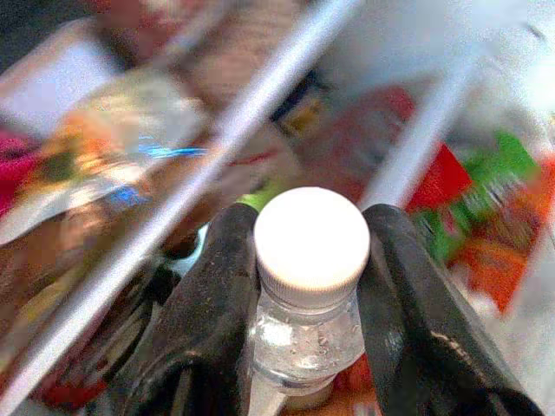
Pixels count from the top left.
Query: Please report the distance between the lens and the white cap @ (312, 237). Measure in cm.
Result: 8.1 cm
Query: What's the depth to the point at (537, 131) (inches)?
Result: 17.2 in
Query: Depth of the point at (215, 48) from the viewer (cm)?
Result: 21.1 cm
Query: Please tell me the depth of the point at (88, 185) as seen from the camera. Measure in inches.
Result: 6.3 in
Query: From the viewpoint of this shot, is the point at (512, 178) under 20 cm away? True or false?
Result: False
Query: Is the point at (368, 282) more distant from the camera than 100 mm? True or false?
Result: False
